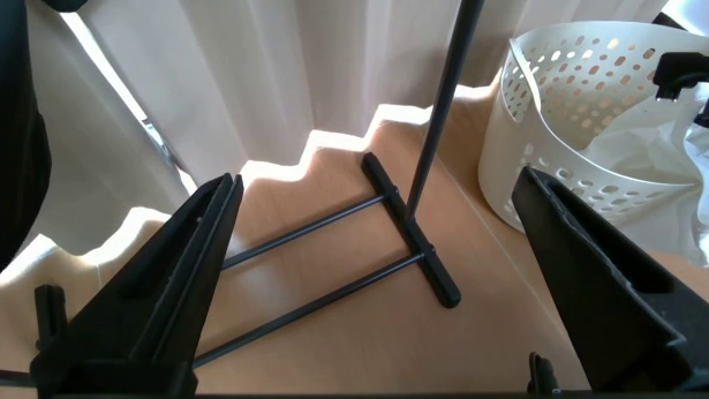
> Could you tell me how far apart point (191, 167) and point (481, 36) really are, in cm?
73.0
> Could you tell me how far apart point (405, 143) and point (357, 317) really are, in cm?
47.1
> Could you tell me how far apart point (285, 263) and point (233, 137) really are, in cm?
29.7
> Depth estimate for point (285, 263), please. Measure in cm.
84.1
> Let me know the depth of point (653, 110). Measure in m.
0.671
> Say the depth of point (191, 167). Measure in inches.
29.3
